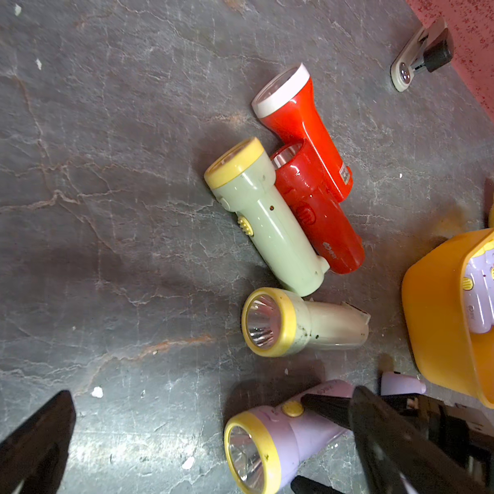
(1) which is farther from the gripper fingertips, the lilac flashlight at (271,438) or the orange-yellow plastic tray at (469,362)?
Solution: the orange-yellow plastic tray
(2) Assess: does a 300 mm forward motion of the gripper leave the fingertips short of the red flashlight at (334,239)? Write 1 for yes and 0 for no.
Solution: 0
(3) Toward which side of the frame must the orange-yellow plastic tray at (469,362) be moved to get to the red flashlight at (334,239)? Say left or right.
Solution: left
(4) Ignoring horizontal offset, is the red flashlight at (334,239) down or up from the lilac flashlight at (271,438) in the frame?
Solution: up
